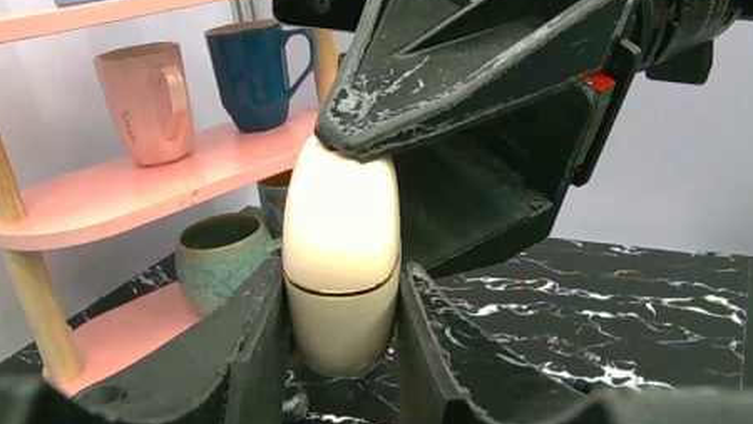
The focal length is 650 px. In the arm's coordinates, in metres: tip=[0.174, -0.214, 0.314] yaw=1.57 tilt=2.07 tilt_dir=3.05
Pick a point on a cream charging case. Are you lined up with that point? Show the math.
Cream charging case: pixel (340, 215)
Spot straight below the gripper: (340, 280)
Offset right in the picture ≈ 0.004 m
Offset up in the picture ≈ -0.021 m (measured in the arm's xy plane; from this camera angle, the point appears above the landing spot)
Picture right, in the arm's axes = (cos(yaw), sin(yaw)) = (cos(1.57), sin(1.57)) = (0.001, 1.000)
Picture up, in the arm's axes = (-sin(yaw), cos(yaw)) = (-1.000, 0.001)
Move = offset right * picture right + offset up * picture up = 0.004 * (0.001, 1.000) + (-0.021) * (-1.000, 0.001) = (0.021, 0.004) m
New position = tip + move = (0.174, -0.214) + (0.021, 0.004) = (0.195, -0.210) m
Distance to move = sqrt(0.021^2 + 0.004^2) = 0.021 m
Lined up (within 0.02 m)? 0.021 >= 0.02, so no
